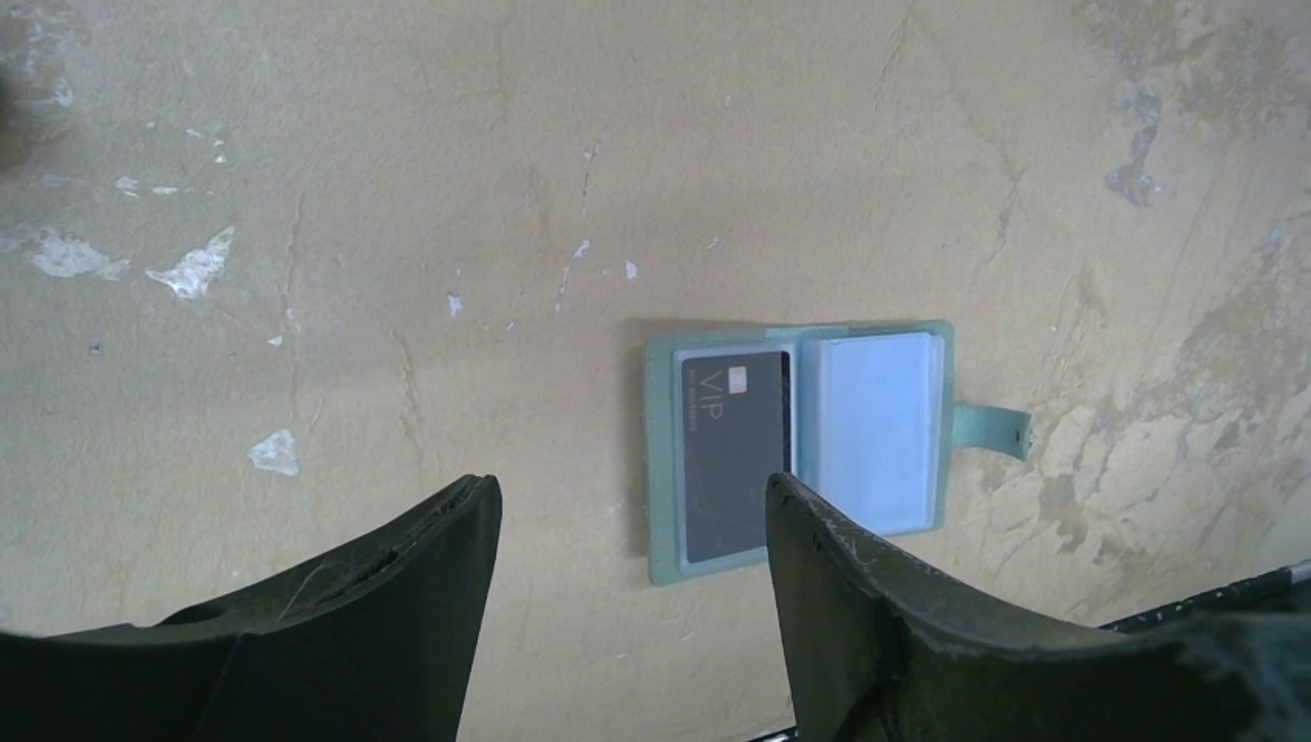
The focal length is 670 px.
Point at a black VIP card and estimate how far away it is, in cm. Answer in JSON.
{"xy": [735, 385], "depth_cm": 27.6}
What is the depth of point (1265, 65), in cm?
35.5
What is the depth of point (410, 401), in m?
0.25
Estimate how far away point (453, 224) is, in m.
0.25
